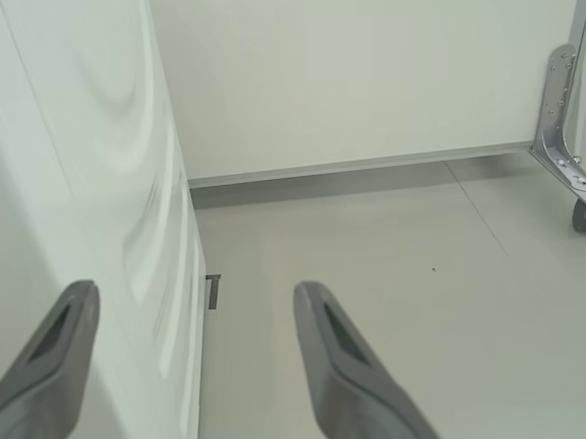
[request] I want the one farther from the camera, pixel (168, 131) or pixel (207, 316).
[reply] Pixel (207, 316).
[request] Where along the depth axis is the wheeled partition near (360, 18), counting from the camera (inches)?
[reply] 28.7 inches.
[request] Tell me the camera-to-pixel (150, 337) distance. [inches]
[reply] 14.4 inches.
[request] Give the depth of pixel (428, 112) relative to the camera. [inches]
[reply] 32.5 inches.
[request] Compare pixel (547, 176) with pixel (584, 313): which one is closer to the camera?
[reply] Pixel (584, 313).
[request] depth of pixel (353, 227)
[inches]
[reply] 32.6 inches.
